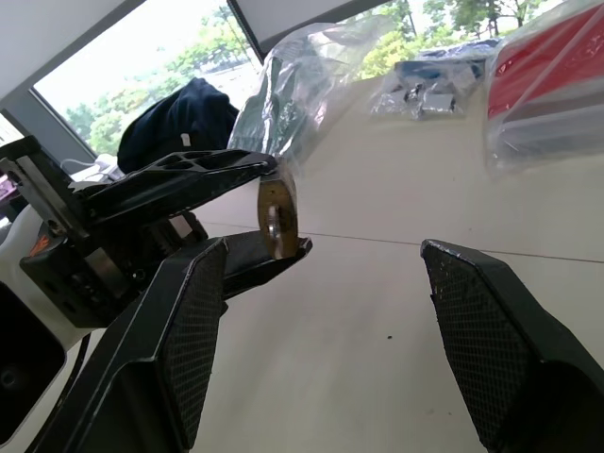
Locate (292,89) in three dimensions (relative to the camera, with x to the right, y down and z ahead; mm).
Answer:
(-7, -204, 545)

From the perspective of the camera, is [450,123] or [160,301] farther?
[450,123]

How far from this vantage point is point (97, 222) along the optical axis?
0.429 feet

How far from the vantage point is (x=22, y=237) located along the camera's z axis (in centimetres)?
13.7

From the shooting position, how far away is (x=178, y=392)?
0.063 meters

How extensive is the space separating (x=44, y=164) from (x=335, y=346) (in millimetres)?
205

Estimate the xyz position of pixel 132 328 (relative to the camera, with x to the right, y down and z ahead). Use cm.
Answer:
(-2.7, 1.7, 6.2)

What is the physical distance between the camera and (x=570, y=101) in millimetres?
287

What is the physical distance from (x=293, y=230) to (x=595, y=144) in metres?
0.274

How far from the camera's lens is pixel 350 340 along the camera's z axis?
10.13 inches

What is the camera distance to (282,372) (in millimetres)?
269

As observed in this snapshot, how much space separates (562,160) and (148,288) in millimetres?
313

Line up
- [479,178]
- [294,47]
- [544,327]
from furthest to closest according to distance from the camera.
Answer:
[294,47], [479,178], [544,327]

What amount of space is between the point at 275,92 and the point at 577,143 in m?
0.382

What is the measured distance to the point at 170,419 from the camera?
2.47 inches

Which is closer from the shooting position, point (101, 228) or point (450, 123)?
point (101, 228)

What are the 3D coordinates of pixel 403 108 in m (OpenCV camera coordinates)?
(0.136, -0.153, 0.471)

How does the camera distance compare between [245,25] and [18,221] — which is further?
[245,25]

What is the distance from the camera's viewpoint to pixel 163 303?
66 mm

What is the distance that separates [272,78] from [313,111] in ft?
0.253

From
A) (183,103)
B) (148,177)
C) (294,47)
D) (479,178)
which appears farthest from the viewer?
(183,103)

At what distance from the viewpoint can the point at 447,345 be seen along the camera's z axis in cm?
8.8

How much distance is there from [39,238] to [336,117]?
44.1cm
